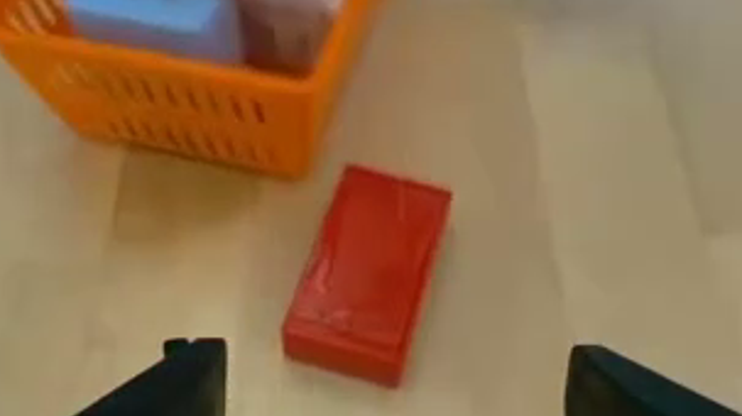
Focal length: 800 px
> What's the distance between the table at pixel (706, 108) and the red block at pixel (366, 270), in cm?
Best guess: 14.5 centimeters.
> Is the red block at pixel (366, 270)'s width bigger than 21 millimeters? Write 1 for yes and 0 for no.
1
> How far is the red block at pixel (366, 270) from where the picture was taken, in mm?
Looks like 228 millimeters.
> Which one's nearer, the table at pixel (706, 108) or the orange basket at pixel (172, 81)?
That's the orange basket.
